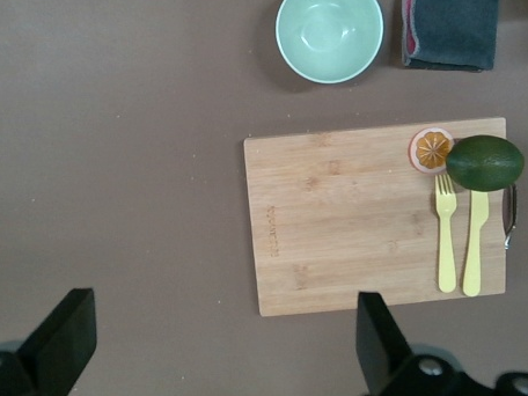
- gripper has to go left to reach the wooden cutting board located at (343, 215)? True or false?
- false
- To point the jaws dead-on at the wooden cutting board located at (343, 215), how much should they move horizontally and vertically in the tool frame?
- right: 0.121 metres and down: 0.084 metres
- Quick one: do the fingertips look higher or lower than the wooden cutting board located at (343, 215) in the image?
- lower
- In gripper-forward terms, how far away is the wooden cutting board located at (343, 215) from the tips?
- 0.399 metres
